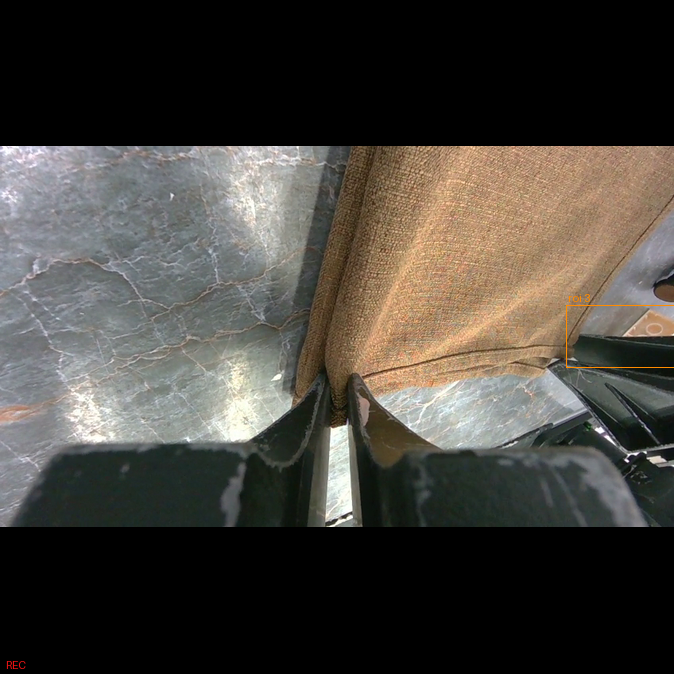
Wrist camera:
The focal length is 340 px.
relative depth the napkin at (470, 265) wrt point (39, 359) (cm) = 6.1
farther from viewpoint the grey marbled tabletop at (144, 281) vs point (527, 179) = point (527, 179)
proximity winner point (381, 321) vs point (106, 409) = point (106, 409)
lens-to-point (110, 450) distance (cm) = 3.3
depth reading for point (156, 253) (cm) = 9.8
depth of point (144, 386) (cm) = 12.0
